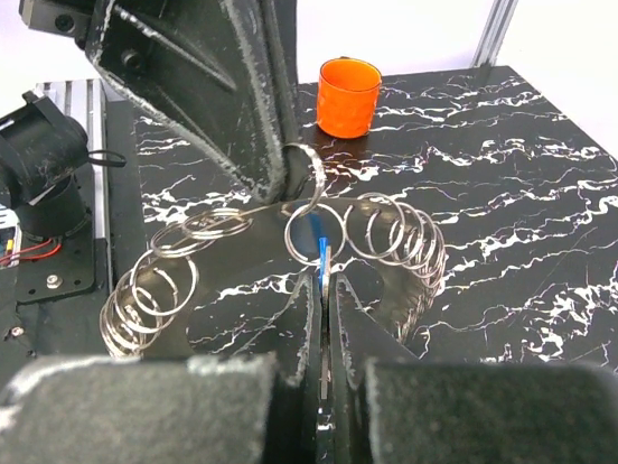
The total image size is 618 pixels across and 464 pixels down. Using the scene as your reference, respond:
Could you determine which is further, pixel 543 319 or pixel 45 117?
pixel 543 319

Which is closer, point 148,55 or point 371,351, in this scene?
point 371,351

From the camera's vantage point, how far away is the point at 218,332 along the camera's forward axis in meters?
0.43

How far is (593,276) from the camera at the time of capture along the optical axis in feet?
1.66

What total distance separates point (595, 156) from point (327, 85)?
44.2cm

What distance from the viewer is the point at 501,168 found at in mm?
627

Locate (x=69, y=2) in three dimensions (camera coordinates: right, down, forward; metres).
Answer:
(-0.080, -0.076, 0.147)

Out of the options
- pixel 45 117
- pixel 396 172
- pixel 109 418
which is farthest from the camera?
pixel 396 172

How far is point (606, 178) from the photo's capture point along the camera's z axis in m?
0.63

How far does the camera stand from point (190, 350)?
414mm

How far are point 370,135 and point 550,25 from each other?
0.40m

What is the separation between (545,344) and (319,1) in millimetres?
600

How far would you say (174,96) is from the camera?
15.3cm

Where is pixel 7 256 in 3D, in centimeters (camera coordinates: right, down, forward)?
(-31.4, 2.5, 46.8)

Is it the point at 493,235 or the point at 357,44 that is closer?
the point at 493,235

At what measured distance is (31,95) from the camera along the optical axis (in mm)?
391

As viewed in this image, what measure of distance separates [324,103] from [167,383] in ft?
2.02

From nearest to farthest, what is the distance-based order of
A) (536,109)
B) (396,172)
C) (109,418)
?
1. (109,418)
2. (396,172)
3. (536,109)

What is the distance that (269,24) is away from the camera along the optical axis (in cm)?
13.6

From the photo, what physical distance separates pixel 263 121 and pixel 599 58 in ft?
2.47

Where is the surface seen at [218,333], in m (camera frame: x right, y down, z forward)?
(-0.087, 0.098, 0.430)

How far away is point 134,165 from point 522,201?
52.2cm

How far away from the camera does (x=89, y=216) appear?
19.54 inches
